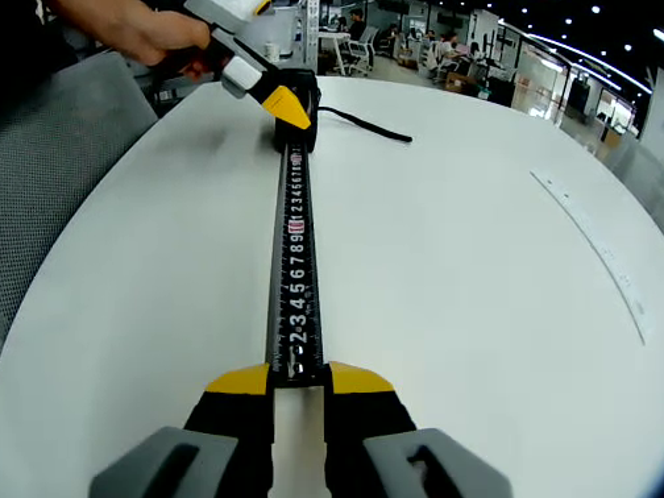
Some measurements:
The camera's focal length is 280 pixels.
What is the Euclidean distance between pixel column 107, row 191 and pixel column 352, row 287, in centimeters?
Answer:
26.4 cm
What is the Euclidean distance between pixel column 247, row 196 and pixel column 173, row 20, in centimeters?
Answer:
18.6 cm
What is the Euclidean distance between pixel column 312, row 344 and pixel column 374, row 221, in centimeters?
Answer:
12.0 cm
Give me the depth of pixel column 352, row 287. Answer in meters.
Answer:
0.171 m
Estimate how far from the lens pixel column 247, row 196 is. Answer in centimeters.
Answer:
22.5 cm
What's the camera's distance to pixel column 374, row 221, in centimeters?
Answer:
21.7 cm
